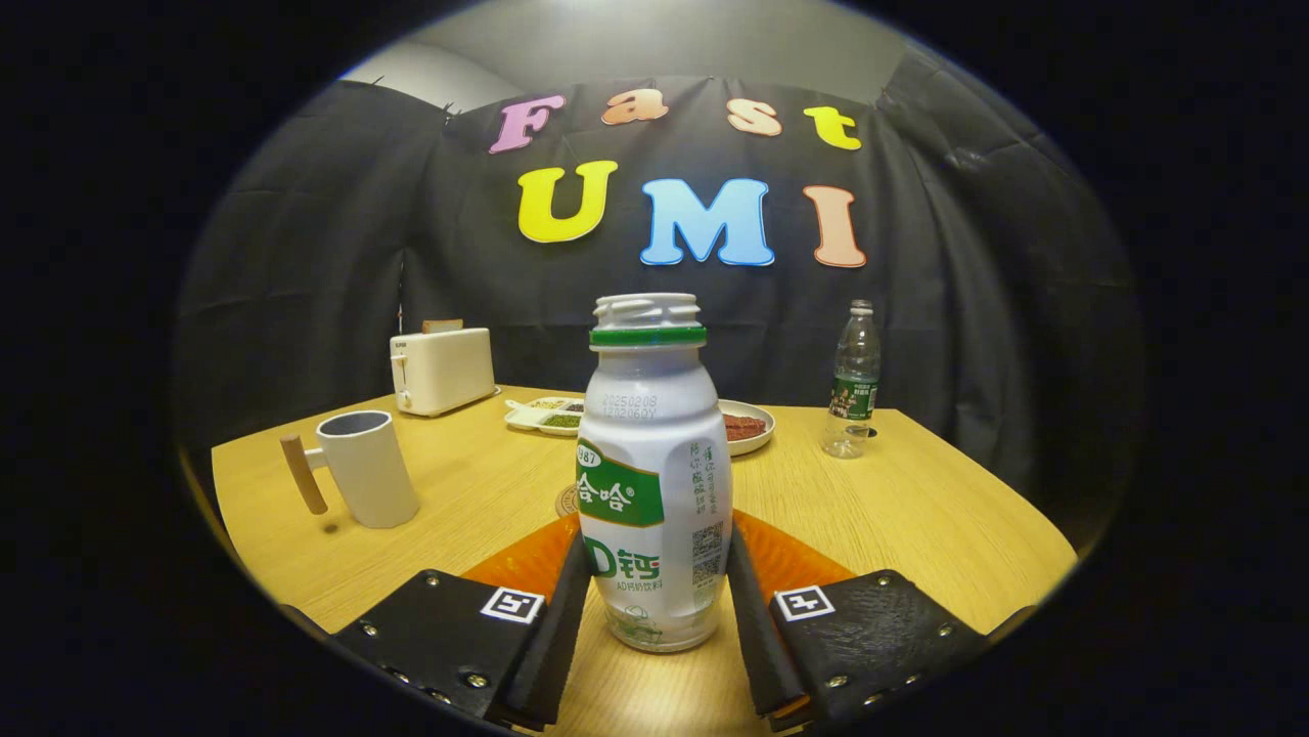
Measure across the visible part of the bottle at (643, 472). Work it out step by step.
Physical size ≈ 5.0 cm
Edges: (577, 478), (729, 466)
Size in the image = sqrt((729 - 577)^2 + (478 - 466)^2) = 152 px
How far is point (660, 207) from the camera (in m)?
0.79
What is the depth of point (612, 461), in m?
0.10
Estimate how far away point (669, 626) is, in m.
0.10
